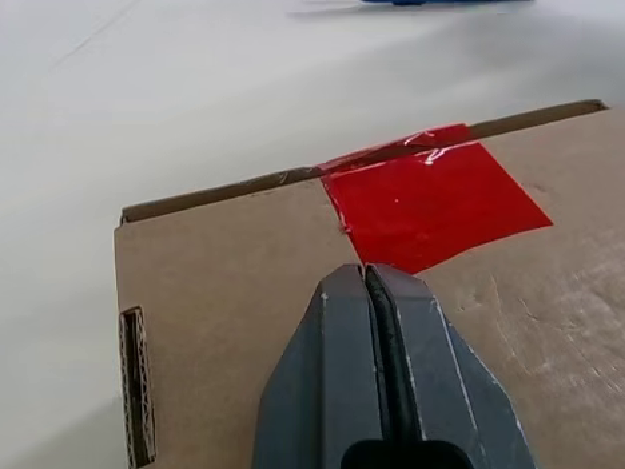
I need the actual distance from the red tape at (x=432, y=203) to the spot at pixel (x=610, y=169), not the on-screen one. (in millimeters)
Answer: roughly 49 mm
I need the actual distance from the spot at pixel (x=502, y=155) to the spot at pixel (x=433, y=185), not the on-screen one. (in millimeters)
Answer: roughly 22 mm
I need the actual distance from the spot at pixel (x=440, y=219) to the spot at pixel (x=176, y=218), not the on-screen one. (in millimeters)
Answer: roughly 63 mm
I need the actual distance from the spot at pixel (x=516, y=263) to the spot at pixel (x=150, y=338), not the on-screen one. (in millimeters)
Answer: roughly 78 mm
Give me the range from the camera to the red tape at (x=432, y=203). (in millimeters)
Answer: roughly 125 mm
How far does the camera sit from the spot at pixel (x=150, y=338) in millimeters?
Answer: roughly 104 mm
